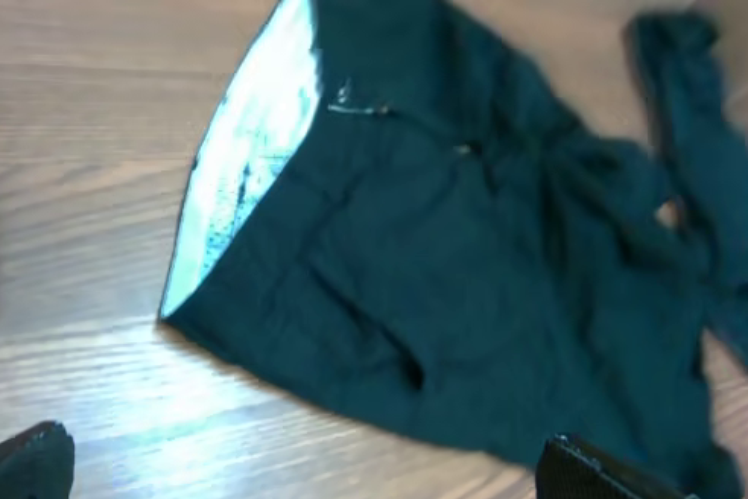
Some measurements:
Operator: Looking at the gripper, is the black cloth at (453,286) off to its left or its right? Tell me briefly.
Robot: The black cloth at (453,286) lies to the gripper's right.
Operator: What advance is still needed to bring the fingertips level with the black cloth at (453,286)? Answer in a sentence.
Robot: The along-axis distance from the fingertips to the black cloth at (453,286) works out to 27.9 cm.
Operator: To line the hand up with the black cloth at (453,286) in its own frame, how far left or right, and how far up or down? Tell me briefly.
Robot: Move 11.5 cm right and 10.9 cm down.
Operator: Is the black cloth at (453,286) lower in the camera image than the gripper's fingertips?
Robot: No.
